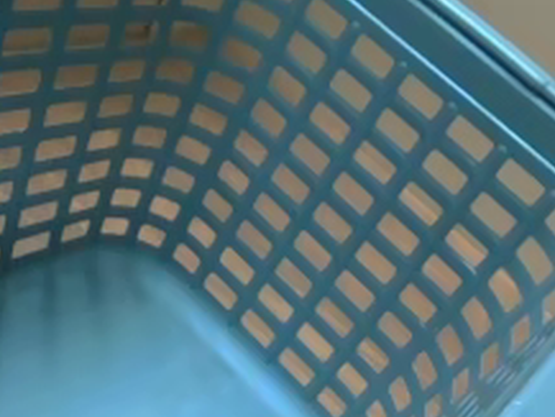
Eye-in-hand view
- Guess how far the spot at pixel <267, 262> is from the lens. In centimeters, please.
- 51.4 centimeters.
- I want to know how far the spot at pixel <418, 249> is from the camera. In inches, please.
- 17.7 inches.
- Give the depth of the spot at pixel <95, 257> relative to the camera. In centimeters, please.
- 54.3 centimeters.
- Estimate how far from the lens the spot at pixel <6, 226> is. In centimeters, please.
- 49.0 centimeters.
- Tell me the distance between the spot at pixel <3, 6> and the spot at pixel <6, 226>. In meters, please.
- 0.151 meters.
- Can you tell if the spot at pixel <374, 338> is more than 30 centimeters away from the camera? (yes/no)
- Yes.
